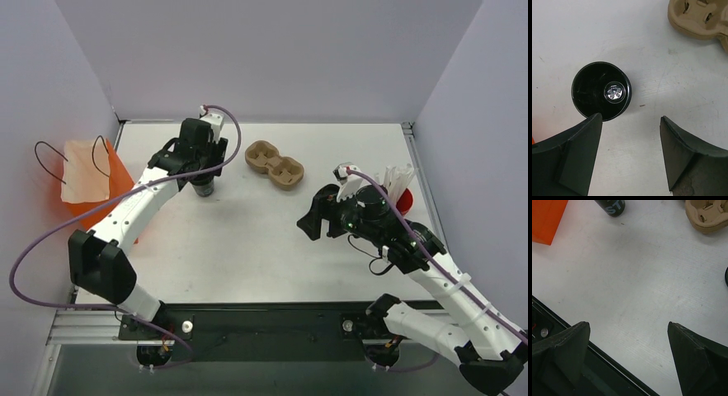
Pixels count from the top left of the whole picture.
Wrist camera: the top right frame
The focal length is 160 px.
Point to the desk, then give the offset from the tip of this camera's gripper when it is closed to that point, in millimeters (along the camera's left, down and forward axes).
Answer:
(697,106), offset (-142, -1, 181)

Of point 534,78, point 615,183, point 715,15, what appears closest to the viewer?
point 715,15

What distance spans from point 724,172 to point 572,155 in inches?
2.78

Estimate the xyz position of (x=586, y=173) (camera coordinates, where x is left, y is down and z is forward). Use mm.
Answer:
(29, 51, 108)

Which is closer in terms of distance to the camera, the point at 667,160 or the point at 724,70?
the point at 667,160

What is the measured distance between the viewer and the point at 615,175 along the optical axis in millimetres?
357

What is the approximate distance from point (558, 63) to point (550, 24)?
0.093 m

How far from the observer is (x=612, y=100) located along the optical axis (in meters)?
0.345

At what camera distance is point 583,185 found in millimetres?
102

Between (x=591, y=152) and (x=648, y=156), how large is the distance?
0.251 m

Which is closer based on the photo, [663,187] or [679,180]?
[679,180]

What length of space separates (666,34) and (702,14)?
0.076m

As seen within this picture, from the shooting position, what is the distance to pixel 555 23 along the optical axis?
1.225 ft

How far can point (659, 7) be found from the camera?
0.340 metres

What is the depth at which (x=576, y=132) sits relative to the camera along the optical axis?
9.8cm

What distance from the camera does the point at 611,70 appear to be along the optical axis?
0.899 feet

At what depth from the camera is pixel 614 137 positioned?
35.7 centimetres

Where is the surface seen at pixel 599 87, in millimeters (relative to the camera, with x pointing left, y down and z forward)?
(60, -20, 322)
